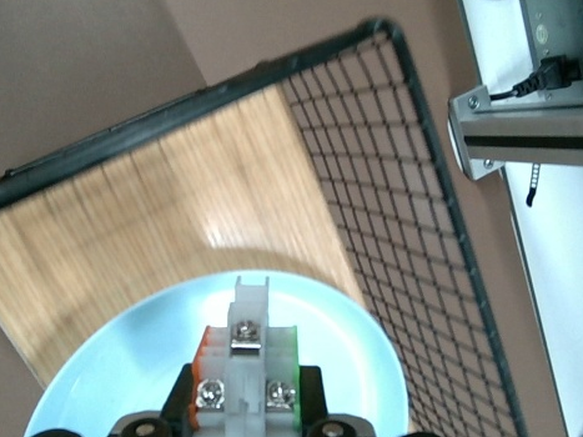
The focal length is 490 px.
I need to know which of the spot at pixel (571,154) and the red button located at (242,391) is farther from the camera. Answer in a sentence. Comparing the spot at pixel (571,154) with the red button located at (242,391), the object at greater depth is the spot at pixel (571,154).
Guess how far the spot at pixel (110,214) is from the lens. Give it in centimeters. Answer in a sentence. Relative to the camera, the spot at pixel (110,214) sits at a depth of 20.4 cm.
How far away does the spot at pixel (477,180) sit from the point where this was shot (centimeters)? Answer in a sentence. The camera is separated from the spot at pixel (477,180) by 46.8 cm.
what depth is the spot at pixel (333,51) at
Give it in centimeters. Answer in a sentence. The camera is separated from the spot at pixel (333,51) by 13.6 cm.
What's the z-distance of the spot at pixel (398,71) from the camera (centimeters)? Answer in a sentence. Looking through the camera, the spot at pixel (398,71) is about 15.4 cm away.
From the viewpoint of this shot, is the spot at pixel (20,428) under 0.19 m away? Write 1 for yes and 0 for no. 0
